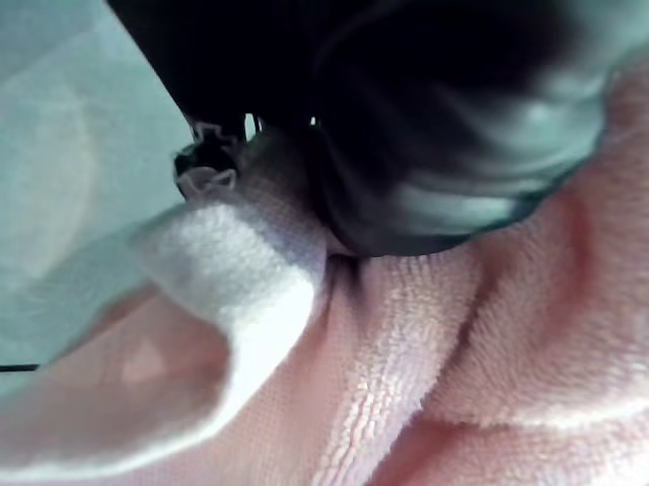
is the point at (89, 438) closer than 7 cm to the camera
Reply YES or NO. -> NO.
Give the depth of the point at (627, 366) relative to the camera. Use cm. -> 7 cm, roughly.
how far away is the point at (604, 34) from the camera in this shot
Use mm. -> I'd say 41 mm.
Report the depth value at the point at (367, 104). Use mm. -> Depth: 62 mm.
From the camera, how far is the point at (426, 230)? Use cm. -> Looks like 7 cm.
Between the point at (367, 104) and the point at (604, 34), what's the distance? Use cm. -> 4 cm
